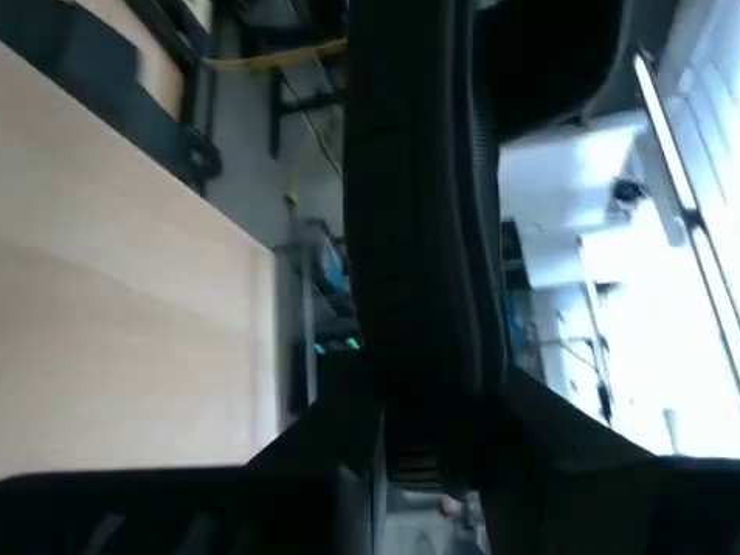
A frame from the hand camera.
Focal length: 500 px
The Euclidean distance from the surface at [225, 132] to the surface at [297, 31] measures 0.83 m.
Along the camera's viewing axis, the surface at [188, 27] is 0.66 m out.
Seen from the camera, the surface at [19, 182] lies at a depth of 0.22 m.
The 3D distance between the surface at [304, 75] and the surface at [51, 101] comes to 3.63 m.
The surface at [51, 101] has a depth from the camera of 0.25 m.
